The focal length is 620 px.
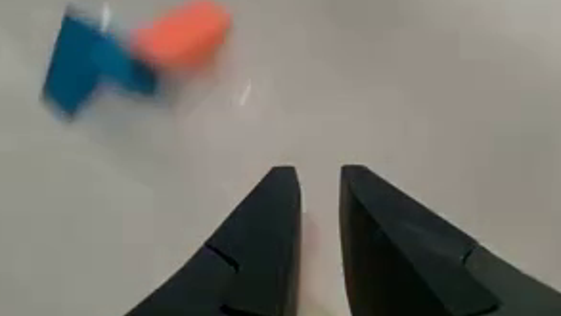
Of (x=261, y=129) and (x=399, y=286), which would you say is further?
(x=261, y=129)

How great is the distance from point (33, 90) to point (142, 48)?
0.101m

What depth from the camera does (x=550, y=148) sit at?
0.300 meters

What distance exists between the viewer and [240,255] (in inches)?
2.92

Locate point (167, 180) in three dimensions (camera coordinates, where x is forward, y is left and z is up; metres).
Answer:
(0.362, 0.065, -0.013)

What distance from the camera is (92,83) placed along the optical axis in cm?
38.2

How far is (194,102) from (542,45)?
18.9 cm

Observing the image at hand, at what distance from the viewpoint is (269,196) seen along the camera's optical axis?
0.305 feet

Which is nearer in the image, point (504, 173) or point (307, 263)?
point (504, 173)

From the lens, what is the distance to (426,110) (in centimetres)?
31.9

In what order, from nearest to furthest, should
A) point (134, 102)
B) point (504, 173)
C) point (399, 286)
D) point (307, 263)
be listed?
point (399, 286), point (504, 173), point (307, 263), point (134, 102)

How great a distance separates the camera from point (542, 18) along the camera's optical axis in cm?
30.4

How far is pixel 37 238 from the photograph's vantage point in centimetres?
38.7

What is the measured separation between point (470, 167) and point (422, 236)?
243 millimetres

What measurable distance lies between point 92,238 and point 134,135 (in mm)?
66

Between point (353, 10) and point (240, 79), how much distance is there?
7.4 cm

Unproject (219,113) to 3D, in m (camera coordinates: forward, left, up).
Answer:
(0.355, 0.035, 0.025)

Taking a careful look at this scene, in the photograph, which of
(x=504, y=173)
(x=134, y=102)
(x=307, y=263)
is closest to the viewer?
(x=504, y=173)

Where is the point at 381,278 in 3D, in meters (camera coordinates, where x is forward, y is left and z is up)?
(0.083, -0.013, -0.015)

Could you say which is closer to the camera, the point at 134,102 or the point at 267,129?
the point at 267,129

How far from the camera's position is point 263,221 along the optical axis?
3.29 inches

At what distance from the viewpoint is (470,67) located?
31.4 centimetres
